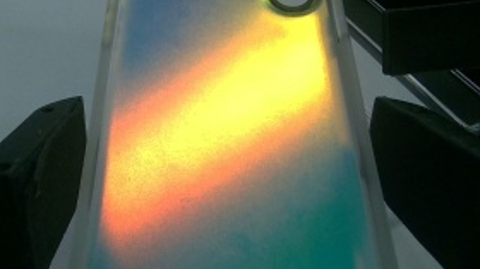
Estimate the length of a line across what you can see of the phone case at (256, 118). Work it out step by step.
Actual size: about 6.5 cm
Edges: (93, 120), (364, 118)
Size in pixels = sqrt((364 - 93)^2 + (120 - 118)^2) = 271 px
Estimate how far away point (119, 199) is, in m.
0.082
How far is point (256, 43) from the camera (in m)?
0.100
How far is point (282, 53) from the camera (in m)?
0.098
